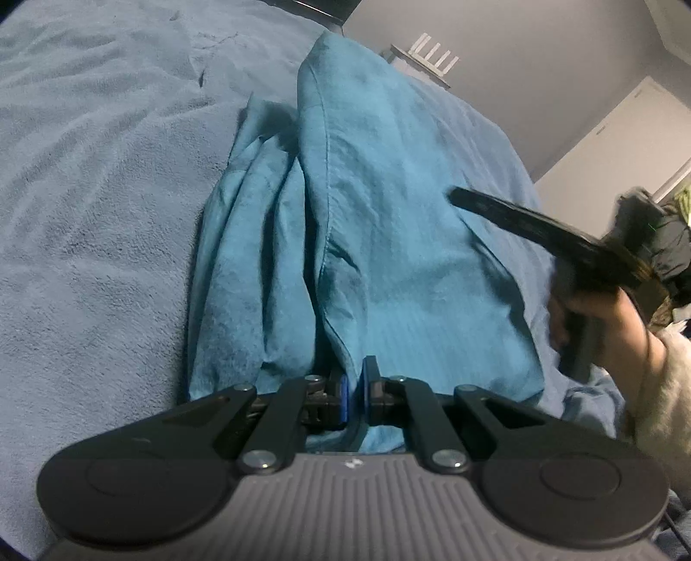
What depth would a depth sensor at the camera report for the surface at x=584, y=179 in cm?
=> Approx. 191.3 cm.
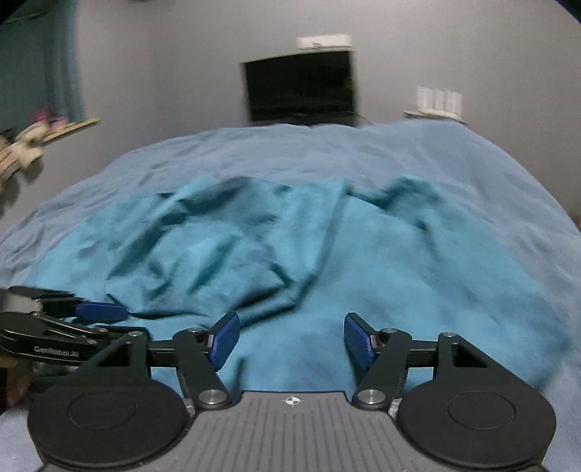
What depth would a depth sensor at the camera report for the surface at x=204, y=52 in cm?
=> Approx. 167.1 cm.
